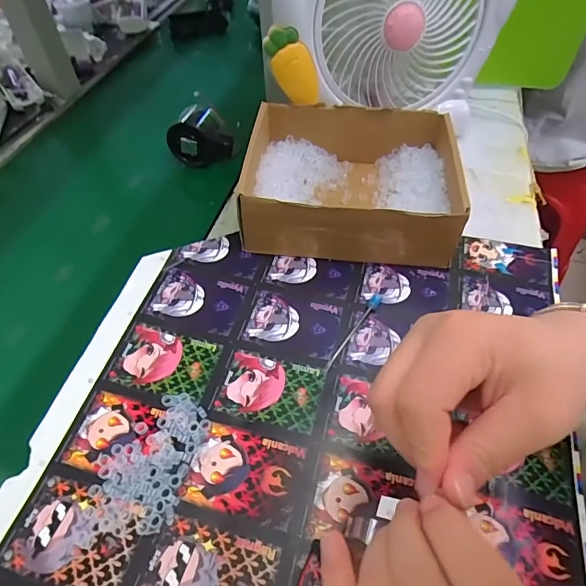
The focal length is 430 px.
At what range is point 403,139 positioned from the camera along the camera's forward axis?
0.499m

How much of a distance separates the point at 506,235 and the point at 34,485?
0.472 metres

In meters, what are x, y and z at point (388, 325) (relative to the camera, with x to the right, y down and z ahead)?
(0.086, 0.029, 0.389)

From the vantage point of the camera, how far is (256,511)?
0.296 metres

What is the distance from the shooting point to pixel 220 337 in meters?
0.381

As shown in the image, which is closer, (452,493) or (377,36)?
(452,493)

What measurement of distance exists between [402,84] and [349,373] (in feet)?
1.149

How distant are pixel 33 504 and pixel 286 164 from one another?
1.272 ft

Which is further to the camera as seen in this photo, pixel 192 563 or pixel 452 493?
pixel 192 563

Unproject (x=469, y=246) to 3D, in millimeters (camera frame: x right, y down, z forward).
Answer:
(179, -47, 441)

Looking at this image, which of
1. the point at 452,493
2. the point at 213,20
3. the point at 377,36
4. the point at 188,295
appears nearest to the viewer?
the point at 452,493

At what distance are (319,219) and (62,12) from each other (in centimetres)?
64.9

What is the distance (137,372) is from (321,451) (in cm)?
16.3

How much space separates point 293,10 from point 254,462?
0.438 metres

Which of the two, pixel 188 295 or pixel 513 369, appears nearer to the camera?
pixel 513 369

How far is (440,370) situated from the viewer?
0.187 metres

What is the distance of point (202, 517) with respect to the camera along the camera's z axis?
294mm

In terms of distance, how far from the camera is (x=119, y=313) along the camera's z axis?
38.5cm

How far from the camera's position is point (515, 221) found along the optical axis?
0.465 m

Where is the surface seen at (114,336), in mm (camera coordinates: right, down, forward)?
(-154, 37, 374)

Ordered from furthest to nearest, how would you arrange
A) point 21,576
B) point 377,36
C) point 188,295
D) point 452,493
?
point 377,36, point 188,295, point 21,576, point 452,493

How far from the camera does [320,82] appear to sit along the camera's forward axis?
19.00 inches

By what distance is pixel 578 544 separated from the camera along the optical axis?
28.2 centimetres
